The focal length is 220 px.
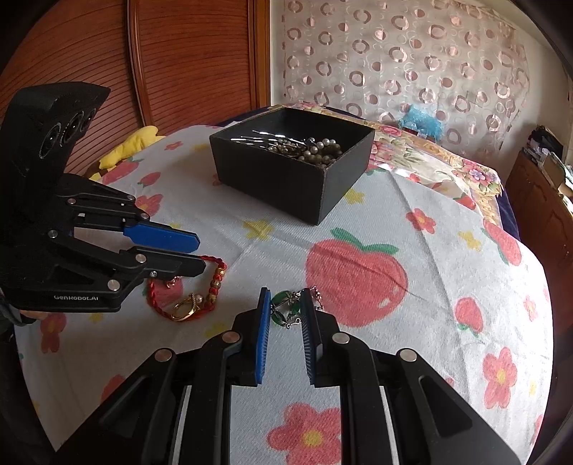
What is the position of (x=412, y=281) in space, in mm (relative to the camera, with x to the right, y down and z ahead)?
(98, 31, 149)

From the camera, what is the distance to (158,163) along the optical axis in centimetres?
28.2

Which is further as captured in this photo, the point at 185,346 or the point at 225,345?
the point at 185,346

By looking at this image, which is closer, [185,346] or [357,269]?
[185,346]

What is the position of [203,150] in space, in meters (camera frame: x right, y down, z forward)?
(-0.124, -0.138, 0.298)

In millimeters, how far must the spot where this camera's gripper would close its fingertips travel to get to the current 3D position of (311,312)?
33

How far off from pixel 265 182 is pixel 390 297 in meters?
0.14

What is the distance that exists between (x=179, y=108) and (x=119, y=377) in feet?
3.38

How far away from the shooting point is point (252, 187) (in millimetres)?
204

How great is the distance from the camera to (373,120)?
1690 mm

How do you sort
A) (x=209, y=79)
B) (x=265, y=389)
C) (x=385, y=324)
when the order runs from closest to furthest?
(x=265, y=389) → (x=385, y=324) → (x=209, y=79)

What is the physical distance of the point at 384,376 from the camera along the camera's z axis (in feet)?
0.21

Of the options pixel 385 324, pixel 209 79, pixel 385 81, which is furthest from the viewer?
pixel 385 81

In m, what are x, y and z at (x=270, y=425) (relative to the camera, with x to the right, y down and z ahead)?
(-0.009, 0.101, 0.089)

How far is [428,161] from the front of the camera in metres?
0.87

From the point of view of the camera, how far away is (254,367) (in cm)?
6.8

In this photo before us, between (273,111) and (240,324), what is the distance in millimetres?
254

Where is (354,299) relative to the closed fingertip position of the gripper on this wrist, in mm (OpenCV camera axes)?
(46, 4, 12)

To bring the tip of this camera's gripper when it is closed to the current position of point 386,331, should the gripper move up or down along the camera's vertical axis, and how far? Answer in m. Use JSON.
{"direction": "down", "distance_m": 0.022}

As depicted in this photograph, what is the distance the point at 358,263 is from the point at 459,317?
0.319 ft

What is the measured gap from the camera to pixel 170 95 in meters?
0.69

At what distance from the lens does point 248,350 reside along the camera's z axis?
0.246ft

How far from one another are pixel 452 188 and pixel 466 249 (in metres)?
0.59

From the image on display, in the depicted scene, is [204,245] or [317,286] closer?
[317,286]

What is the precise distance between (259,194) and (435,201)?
0.20 meters

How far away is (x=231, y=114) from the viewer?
3.497 feet

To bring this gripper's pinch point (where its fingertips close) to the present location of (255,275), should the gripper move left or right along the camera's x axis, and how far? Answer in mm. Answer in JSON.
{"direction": "left", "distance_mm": 22}
